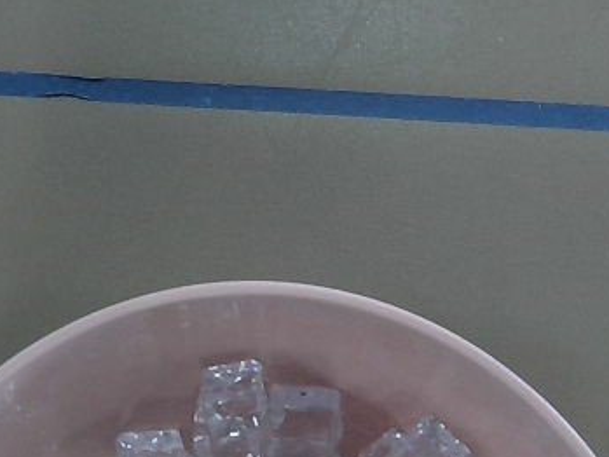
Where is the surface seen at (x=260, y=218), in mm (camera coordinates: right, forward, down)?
(-17, 308, -4)

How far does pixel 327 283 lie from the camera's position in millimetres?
304

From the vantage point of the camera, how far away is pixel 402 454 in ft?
0.819

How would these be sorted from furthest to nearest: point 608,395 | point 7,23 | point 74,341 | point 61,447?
point 7,23 > point 608,395 > point 61,447 > point 74,341

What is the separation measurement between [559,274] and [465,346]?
0.120 m

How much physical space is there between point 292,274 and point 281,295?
0.327ft

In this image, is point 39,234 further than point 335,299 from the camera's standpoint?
Yes

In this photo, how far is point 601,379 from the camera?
30.0cm

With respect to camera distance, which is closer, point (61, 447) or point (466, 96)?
point (61, 447)

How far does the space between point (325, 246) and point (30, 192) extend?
0.115 meters

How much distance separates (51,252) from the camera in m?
0.302

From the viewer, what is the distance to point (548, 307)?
0.305m

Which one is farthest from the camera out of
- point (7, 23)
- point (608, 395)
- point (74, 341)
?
point (7, 23)

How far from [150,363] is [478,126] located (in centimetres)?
16.3

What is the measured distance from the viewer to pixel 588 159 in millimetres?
318

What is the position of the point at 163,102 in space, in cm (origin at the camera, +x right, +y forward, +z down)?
(-5.5, 31.7, -4.9)

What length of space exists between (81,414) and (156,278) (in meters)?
0.076

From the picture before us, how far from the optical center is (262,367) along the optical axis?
0.810 ft

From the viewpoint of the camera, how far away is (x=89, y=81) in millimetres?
317

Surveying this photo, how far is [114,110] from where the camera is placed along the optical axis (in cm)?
31.5

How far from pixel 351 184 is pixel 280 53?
60 mm

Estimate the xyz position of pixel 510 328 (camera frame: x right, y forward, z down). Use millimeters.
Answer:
(77, 303, 38)

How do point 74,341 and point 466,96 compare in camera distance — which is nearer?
point 74,341
